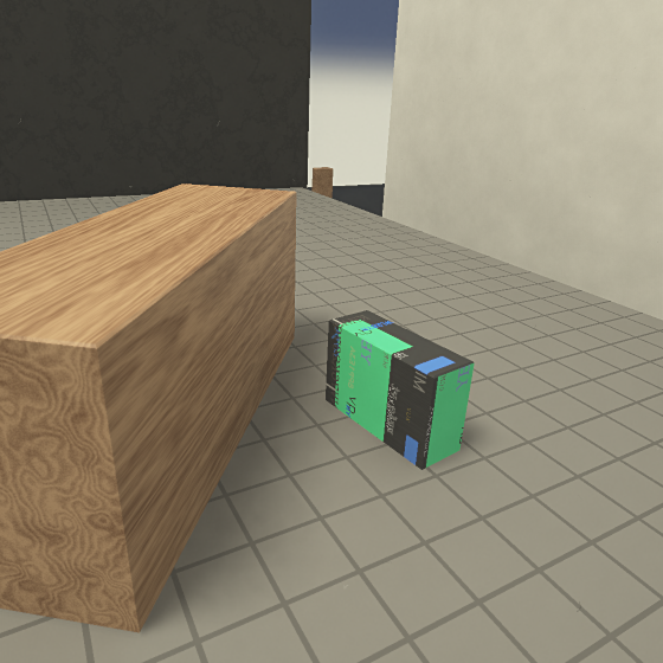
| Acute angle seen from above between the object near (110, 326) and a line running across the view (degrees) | 81 |
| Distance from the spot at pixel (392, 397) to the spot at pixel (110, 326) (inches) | 6 |
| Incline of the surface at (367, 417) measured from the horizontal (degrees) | 90 |
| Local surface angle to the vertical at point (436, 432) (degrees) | 0 |
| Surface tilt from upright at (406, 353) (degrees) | 89 |
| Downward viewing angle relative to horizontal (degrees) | 24 |
